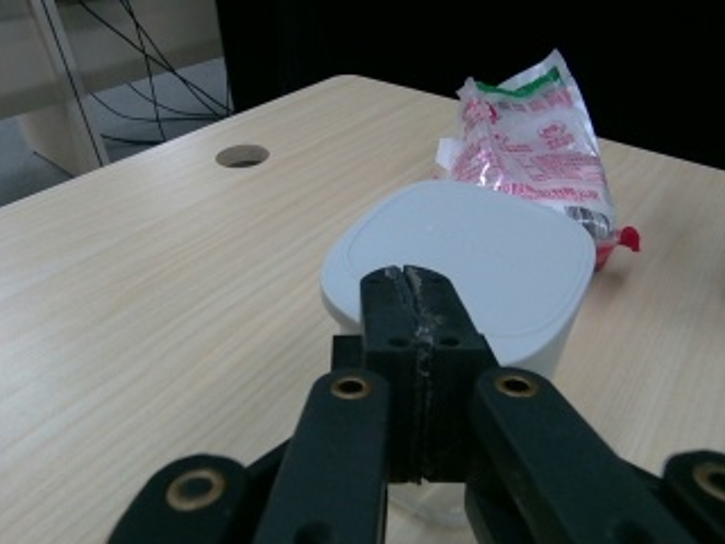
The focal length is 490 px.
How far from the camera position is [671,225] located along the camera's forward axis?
37.2cm

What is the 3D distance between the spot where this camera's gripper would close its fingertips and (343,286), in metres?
0.028

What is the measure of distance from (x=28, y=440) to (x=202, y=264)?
144 mm

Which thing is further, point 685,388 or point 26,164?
point 26,164

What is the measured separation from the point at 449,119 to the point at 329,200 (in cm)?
21.2

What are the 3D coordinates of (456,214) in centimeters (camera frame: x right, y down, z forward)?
(3.3, -2.0, 17.2)

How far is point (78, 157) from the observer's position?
1.663 meters

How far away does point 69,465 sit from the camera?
222mm

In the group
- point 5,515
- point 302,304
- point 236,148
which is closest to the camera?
point 5,515

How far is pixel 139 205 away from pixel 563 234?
344 mm

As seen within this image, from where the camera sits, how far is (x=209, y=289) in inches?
12.47

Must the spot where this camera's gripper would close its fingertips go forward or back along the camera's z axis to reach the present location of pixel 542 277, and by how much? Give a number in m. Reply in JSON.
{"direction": "forward", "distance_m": 0.028}

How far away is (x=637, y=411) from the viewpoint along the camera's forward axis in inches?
9.59

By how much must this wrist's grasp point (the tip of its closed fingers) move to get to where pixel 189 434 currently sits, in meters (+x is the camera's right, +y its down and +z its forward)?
(-0.093, 0.070, 0.121)

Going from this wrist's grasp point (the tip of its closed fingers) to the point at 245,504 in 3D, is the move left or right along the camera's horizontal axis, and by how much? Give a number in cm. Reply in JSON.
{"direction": "left", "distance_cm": 2.3}

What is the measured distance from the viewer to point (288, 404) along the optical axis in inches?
9.77

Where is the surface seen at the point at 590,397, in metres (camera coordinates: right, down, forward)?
(0.116, 0.064, 0.250)

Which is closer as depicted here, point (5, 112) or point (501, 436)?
point (501, 436)

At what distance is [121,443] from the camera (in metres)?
0.231

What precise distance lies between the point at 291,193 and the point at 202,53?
1475mm

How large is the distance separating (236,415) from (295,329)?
0.207 feet

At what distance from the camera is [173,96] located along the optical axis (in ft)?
5.855

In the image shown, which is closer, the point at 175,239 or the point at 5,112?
the point at 175,239

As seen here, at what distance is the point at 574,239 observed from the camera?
0.162 metres

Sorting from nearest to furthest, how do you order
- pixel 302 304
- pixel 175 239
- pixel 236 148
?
pixel 302 304 < pixel 175 239 < pixel 236 148

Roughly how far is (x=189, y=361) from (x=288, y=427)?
0.072 m

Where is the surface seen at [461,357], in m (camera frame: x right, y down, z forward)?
(0.016, 0.014, 0.080)
